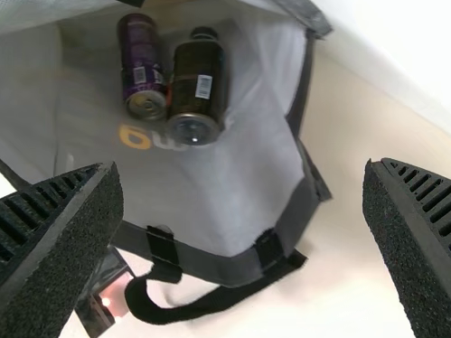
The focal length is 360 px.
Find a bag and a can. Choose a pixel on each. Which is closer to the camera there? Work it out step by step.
Bag: at (218, 211), depth ≈ 38.3 cm
Can: at (139, 44), depth ≈ 45.2 cm
Depths: 38.3 < 45.2
Answer: bag
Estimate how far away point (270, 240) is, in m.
0.313
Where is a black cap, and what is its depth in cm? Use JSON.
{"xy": [200, 32], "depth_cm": 48.3}
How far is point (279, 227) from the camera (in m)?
0.310
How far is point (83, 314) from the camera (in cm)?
33.1
